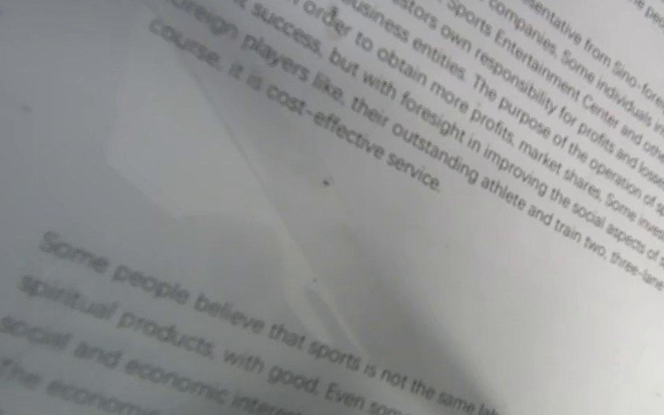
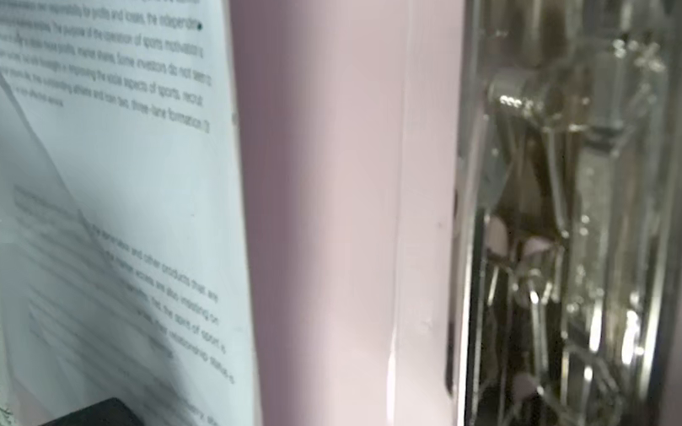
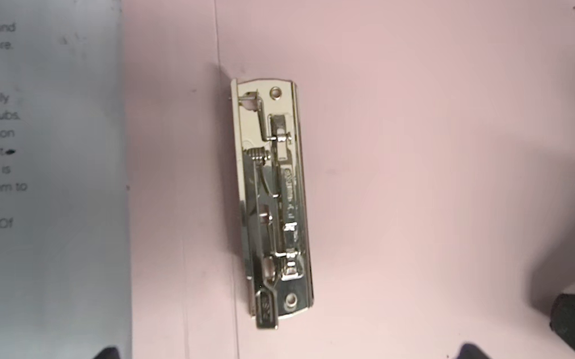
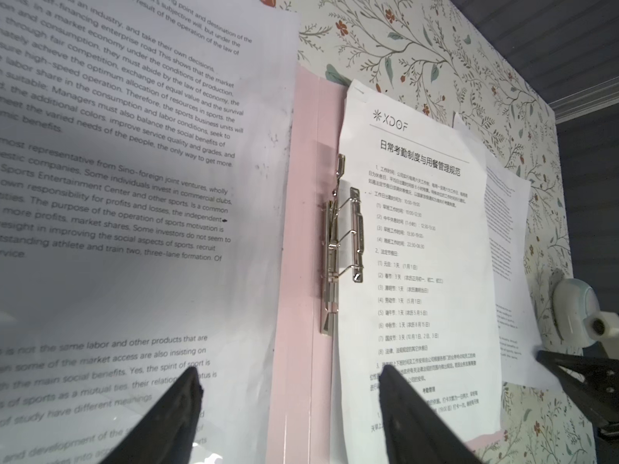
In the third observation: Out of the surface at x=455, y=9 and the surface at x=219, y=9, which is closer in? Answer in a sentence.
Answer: Of the surface at x=219, y=9 and the surface at x=455, y=9, the one nearer the lens is the surface at x=219, y=9.
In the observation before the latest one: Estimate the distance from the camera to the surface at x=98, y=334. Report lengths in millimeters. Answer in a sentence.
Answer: The surface at x=98, y=334 sits 140 mm from the camera.
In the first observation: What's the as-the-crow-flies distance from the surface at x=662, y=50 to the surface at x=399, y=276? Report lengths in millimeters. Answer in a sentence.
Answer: The surface at x=399, y=276 lies at a distance from the surface at x=662, y=50 of about 86 mm.
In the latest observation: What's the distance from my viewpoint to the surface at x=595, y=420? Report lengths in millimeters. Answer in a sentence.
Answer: The distance from the camera to the surface at x=595, y=420 is 336 mm.
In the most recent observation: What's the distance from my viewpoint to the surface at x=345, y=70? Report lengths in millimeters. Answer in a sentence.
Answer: From the look of it, the surface at x=345, y=70 is 246 mm from the camera.
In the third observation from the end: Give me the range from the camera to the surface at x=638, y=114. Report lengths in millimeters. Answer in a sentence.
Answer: In camera coordinates, the surface at x=638, y=114 has a depth of 66 mm.
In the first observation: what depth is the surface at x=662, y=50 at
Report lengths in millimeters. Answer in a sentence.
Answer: From the lens, the surface at x=662, y=50 is about 108 mm away.
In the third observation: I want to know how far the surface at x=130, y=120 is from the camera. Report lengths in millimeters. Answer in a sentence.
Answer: From where the picture was taken, the surface at x=130, y=120 is about 148 mm away.
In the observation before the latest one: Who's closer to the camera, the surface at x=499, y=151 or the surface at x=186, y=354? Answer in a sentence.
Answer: Of the surface at x=499, y=151 and the surface at x=186, y=354, the one in front from the camera's view is the surface at x=186, y=354.
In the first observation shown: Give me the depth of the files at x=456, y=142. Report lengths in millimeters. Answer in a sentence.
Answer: The camera sees the files at x=456, y=142 at a depth of 101 mm.
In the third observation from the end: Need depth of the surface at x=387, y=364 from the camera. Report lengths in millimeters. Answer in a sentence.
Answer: Seen from the camera, the surface at x=387, y=364 lies at a depth of 116 mm.
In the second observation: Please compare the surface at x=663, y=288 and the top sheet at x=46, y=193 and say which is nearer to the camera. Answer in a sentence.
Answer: Between the surface at x=663, y=288 and the top sheet at x=46, y=193, the one closer to the camera is the surface at x=663, y=288.
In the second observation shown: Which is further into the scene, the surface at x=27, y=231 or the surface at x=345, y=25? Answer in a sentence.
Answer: Of the surface at x=27, y=231 and the surface at x=345, y=25, the one with the larger depth is the surface at x=27, y=231.
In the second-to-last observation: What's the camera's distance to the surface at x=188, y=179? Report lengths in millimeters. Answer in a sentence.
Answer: Along the camera's viewing axis, the surface at x=188, y=179 is 158 mm out.
